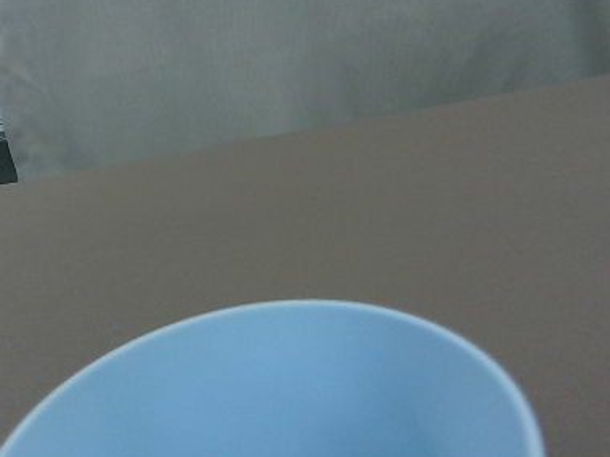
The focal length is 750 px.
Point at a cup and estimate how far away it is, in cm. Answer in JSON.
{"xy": [281, 427], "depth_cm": 17.3}
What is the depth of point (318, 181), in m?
0.425
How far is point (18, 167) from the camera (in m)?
1.160
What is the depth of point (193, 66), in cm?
108.2
